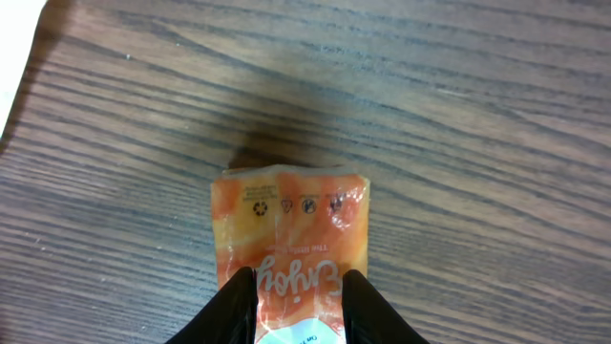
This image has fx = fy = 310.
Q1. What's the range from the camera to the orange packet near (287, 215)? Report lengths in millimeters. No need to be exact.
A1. 99

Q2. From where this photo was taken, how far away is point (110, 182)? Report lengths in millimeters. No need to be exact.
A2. 123

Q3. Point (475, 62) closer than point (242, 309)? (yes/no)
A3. no

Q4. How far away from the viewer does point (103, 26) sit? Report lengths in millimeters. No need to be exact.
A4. 114

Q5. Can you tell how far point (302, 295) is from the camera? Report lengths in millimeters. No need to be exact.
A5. 99

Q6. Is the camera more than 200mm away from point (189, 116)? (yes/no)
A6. no

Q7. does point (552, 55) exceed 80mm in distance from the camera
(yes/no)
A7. yes

